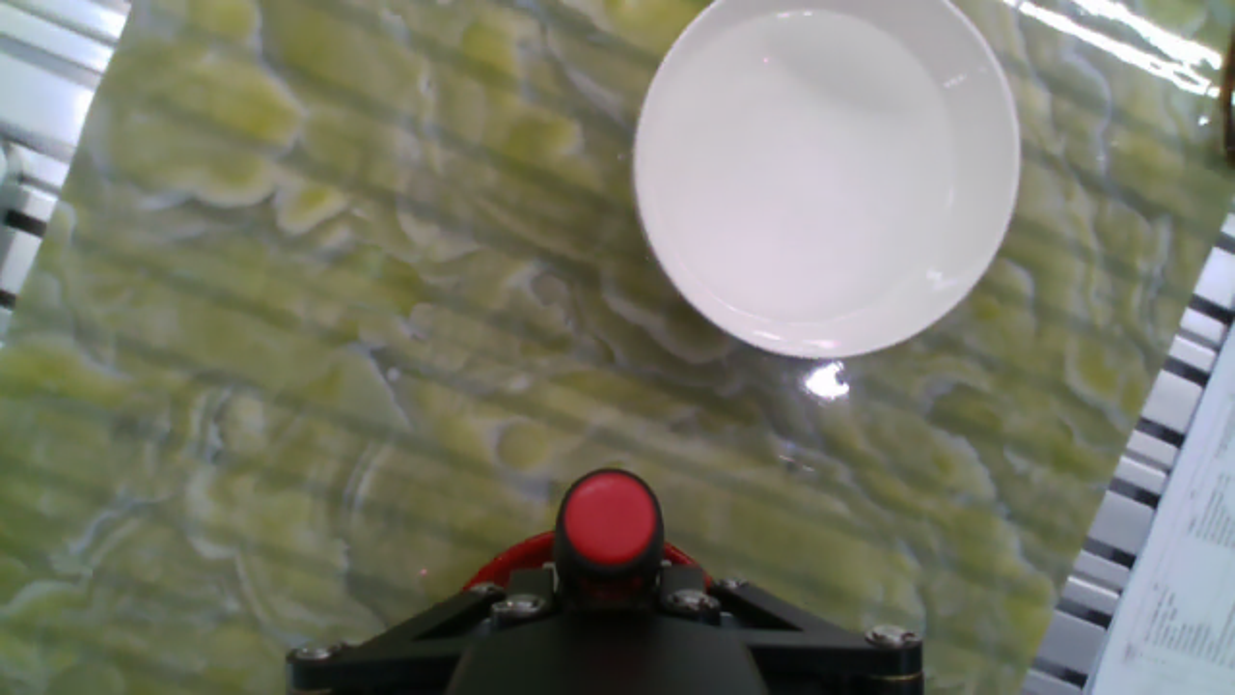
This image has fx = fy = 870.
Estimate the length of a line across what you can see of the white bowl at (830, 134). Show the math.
Physical size ≈ 18.1 cm
Opposite edges: (635, 178), (1017, 178)
Size in pixels = 1017 - 635 = 382 px
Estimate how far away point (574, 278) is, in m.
0.475
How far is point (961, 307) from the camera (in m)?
0.505
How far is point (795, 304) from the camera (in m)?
0.453
